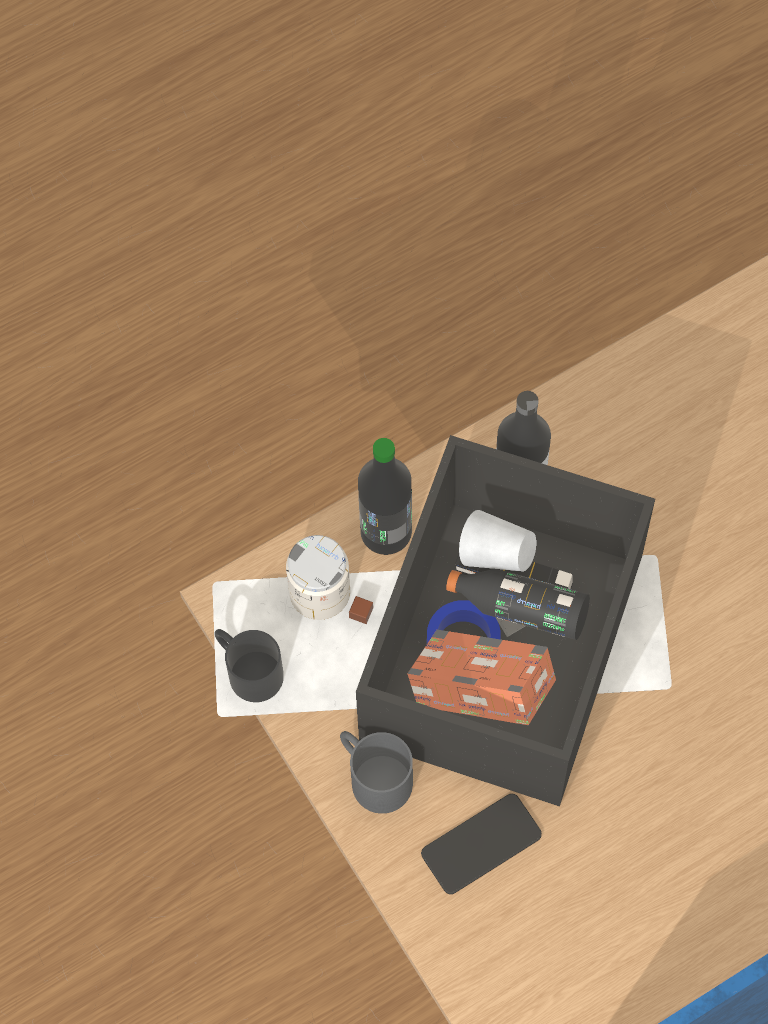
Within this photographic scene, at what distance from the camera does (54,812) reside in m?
4.254

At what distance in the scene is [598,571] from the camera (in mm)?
3635

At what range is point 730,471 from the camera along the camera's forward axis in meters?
3.698

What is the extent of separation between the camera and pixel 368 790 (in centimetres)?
340.8

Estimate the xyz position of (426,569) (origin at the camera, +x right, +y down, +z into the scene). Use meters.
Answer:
(0.062, 0.083, 3.595)

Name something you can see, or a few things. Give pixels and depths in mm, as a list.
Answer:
- phone (481, 843): 3475 mm
- mug (380, 771): 3522 mm

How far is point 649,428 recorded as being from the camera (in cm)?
372.6

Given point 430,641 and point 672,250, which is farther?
point 672,250

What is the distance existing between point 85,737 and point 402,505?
104.8 centimetres

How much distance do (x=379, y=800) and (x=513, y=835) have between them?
199 millimetres

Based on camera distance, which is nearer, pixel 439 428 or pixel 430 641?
pixel 430 641

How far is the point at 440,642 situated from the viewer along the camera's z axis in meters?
3.473

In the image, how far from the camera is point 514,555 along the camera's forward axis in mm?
3458

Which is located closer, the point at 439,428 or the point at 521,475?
the point at 521,475

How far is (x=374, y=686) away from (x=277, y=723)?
20.2cm

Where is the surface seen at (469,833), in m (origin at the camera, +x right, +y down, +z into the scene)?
(0.120, 0.451, 3.481)

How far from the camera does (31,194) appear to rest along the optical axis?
472.0cm

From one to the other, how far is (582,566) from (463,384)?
98.1cm
